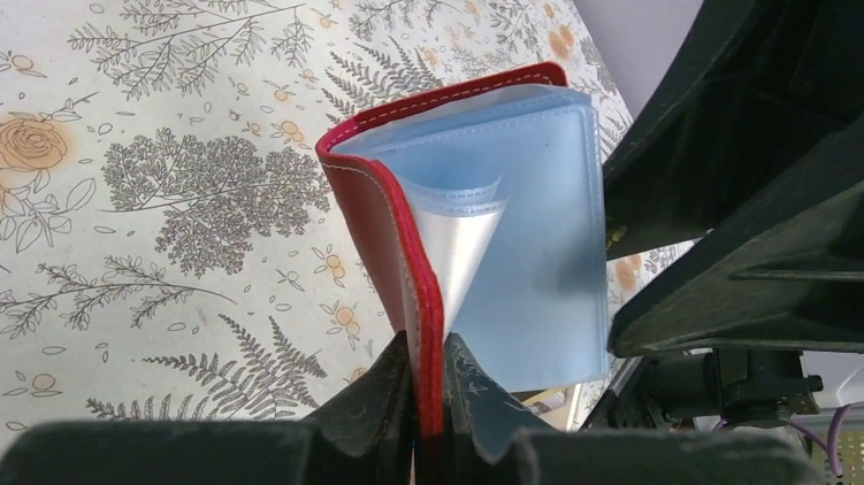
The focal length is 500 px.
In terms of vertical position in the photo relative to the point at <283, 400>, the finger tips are further up.
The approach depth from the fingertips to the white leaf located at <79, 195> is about 10.6 centimeters.
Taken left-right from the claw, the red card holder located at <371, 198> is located 1.3 centimeters to the left.
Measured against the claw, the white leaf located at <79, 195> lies left.
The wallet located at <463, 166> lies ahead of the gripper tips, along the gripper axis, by 1.7 centimeters.
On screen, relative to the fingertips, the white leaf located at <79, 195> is higher.
